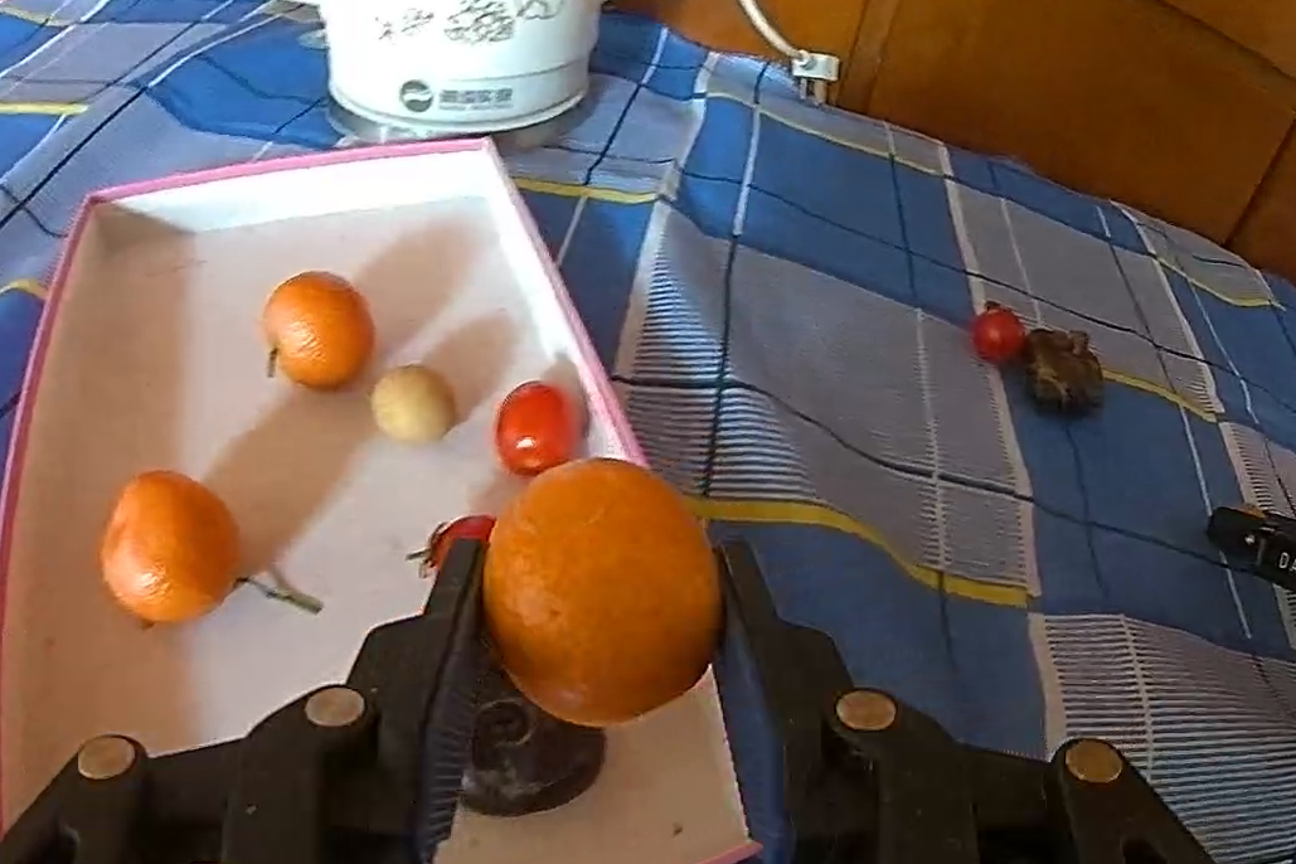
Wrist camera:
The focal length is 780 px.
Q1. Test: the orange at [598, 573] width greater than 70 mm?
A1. nope

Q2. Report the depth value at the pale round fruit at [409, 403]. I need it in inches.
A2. 9.3

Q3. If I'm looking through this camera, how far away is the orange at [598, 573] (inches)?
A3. 4.1

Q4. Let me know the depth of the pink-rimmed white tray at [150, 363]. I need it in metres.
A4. 0.258

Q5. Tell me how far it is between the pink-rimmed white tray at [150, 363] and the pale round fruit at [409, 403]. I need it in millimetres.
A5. 112

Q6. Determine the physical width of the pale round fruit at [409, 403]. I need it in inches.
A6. 1.0

